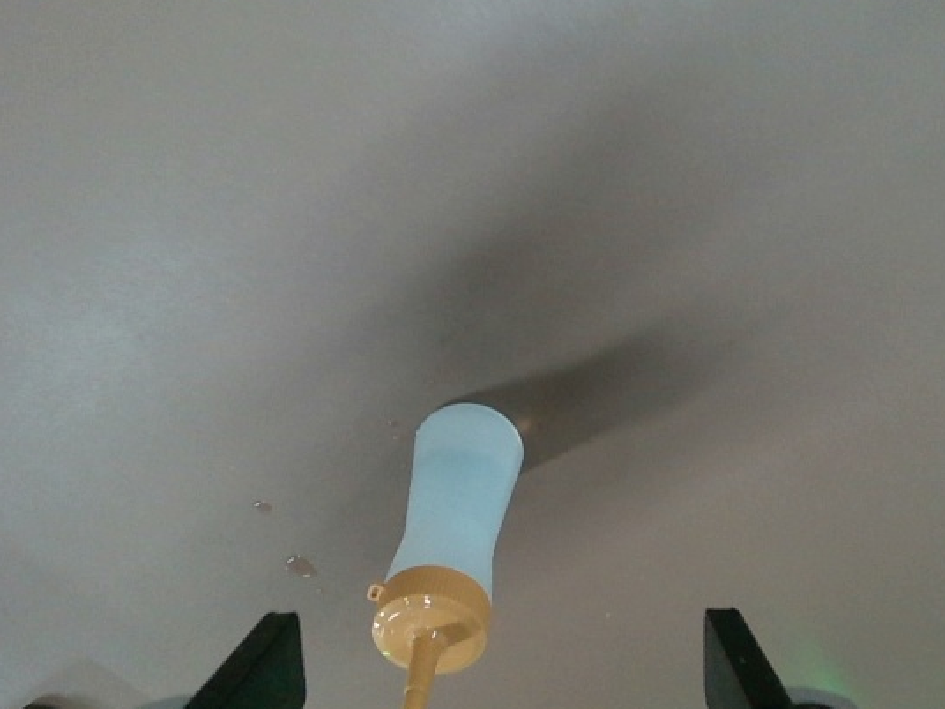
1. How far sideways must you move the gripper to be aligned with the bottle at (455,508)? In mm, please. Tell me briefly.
Roughly 38 mm left.
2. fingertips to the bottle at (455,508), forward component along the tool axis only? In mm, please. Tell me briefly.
194 mm forward.
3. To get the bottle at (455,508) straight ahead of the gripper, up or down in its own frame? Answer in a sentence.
You'd move down.
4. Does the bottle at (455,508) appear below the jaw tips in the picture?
No.
